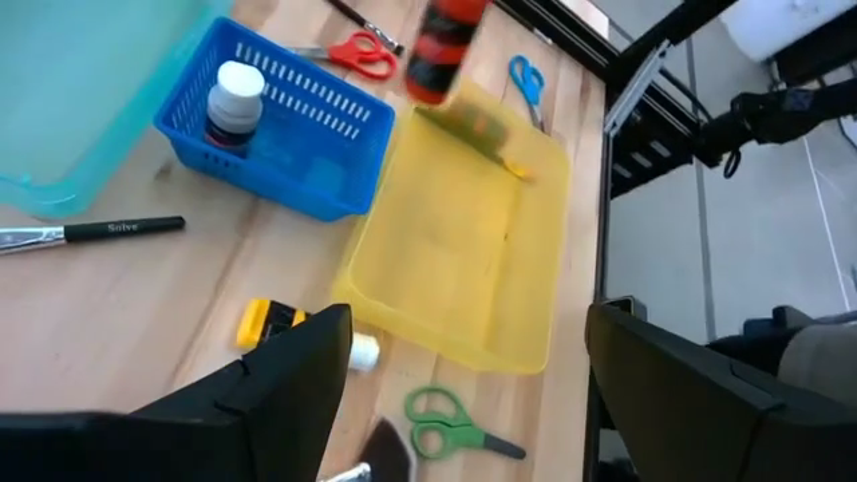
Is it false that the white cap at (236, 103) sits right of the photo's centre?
Yes.
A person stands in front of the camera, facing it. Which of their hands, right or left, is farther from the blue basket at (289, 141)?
Left.
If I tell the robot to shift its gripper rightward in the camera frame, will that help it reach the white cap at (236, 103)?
No.
